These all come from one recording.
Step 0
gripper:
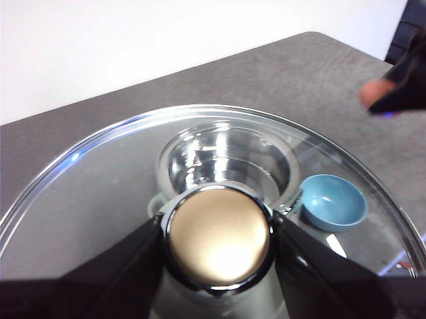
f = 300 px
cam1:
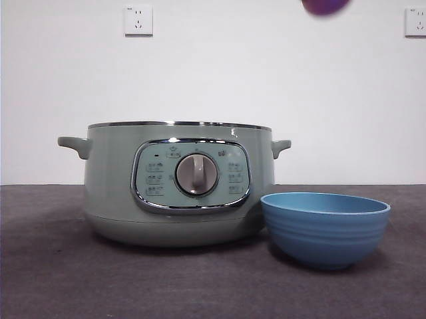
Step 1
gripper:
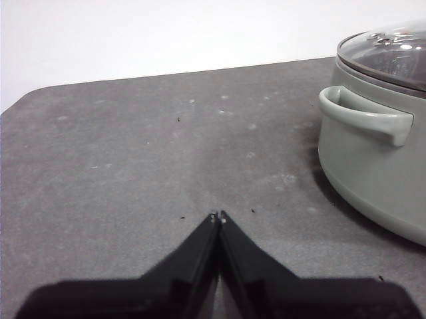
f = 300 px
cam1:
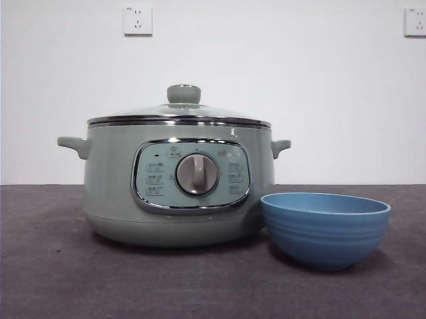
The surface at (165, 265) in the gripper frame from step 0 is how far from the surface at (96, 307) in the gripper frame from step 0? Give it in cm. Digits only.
3.9
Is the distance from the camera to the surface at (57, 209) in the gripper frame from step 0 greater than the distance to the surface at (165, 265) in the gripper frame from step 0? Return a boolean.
True
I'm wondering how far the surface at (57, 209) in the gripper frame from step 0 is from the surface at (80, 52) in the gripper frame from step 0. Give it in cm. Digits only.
68.1
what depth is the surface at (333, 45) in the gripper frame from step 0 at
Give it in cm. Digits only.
108.8
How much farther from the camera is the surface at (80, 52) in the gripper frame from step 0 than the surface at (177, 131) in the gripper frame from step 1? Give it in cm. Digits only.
29.9
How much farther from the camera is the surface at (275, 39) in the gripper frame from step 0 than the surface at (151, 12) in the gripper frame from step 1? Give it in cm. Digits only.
44.7
